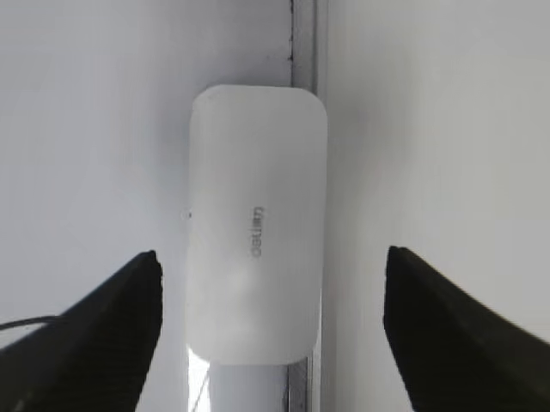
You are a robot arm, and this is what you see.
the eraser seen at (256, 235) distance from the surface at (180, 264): 5 centimetres
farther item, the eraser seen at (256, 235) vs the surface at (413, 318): the eraser seen at (256, 235)
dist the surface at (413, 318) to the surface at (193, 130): 13 centimetres
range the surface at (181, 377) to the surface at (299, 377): 6 centimetres
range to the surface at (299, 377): 23 centimetres
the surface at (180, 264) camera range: 22 centimetres
